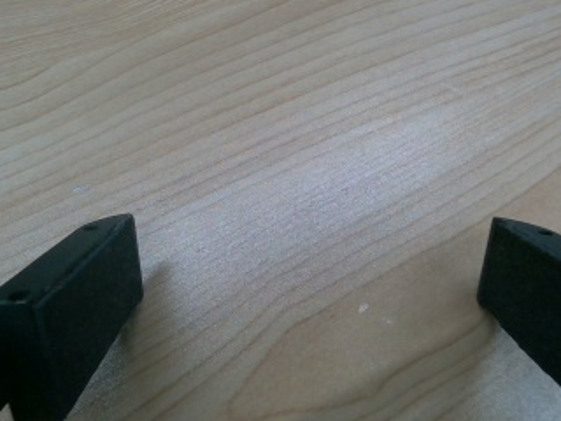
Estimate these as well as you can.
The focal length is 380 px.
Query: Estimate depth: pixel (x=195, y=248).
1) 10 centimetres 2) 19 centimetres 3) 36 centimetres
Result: 1)
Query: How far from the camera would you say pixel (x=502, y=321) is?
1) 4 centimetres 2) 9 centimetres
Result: 2)
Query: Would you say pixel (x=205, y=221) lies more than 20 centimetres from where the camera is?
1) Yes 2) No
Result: 2)
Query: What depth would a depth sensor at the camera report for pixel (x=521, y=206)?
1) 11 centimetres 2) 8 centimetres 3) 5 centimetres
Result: 1)
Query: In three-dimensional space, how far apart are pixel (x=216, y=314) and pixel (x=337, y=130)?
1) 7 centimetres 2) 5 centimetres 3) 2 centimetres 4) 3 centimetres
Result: 1)
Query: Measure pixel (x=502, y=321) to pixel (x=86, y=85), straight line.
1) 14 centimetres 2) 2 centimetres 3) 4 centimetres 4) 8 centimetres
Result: 1)
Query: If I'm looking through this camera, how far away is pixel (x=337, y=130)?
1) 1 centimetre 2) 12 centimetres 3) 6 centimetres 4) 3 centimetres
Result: 2)
